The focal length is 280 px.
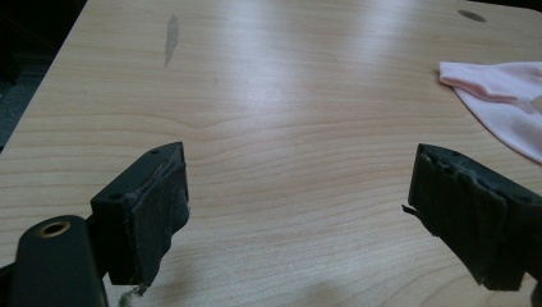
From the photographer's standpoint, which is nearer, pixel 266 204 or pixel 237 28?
pixel 266 204

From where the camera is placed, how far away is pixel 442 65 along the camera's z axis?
28.1 centimetres

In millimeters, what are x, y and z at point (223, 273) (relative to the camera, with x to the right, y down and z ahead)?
(-20, 48, 112)

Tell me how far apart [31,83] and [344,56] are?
3.888 feet

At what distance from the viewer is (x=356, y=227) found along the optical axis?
139mm

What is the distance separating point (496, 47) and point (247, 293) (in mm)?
457

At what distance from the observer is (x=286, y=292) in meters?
0.11

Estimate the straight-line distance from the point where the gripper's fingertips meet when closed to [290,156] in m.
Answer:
0.05

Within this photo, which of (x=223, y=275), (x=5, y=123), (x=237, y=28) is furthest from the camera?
(x=5, y=123)

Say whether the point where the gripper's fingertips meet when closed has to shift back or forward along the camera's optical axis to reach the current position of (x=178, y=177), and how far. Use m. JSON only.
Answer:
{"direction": "back", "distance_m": 0.028}

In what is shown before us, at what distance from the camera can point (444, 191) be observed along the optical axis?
8.0cm

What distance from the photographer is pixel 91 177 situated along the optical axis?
13.0 cm

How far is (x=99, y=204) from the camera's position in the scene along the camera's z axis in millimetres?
61

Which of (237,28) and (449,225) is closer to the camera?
(449,225)

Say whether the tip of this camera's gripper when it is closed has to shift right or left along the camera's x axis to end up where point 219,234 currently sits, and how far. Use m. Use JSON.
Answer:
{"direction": "left", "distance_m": 0.033}

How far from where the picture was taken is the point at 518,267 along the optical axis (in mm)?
65

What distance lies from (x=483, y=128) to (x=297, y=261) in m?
0.21

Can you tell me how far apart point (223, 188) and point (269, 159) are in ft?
0.11

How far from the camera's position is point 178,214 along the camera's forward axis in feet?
0.28

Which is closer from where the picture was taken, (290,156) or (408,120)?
(290,156)

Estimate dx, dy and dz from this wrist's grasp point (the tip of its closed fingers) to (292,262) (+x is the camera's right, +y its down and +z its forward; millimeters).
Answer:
(0, 40, 7)

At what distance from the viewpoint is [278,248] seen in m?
0.12

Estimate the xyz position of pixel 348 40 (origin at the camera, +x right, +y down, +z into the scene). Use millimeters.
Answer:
(83, -122, 297)

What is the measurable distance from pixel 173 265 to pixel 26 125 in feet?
0.36

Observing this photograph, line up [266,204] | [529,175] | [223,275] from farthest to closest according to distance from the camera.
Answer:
1. [529,175]
2. [266,204]
3. [223,275]

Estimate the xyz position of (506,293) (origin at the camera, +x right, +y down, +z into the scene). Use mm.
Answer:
(100, 59, 117)
